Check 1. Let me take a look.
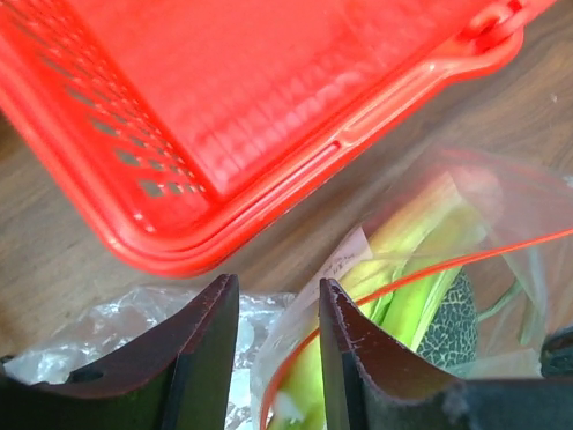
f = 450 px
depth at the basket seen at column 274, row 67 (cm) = 38.5
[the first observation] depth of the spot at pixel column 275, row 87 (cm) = 38.4
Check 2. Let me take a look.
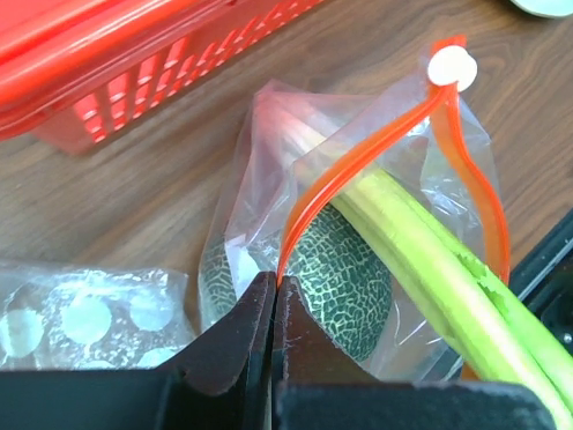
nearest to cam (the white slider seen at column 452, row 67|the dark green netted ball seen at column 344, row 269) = white slider
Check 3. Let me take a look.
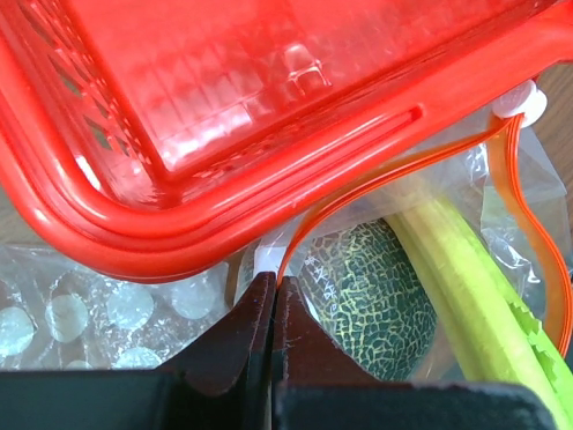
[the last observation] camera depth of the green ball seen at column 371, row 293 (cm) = 20.8
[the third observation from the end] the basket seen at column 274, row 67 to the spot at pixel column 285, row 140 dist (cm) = 6.3
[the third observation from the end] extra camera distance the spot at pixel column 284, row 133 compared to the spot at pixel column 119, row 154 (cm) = 20.9
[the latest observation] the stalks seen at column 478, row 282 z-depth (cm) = 17.5
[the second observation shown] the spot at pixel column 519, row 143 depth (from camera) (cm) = 45.1
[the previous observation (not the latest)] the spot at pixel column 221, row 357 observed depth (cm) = 8.3
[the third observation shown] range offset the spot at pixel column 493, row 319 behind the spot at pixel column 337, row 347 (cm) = 7.2
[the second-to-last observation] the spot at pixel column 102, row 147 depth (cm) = 31.4
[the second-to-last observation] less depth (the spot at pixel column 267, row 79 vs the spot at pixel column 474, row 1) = spot at pixel column 267, row 79
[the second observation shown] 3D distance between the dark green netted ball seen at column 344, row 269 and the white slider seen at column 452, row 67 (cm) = 10.6
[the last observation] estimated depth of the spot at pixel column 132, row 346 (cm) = 30.3
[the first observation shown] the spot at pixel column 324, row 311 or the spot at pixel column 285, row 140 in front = spot at pixel column 324, row 311
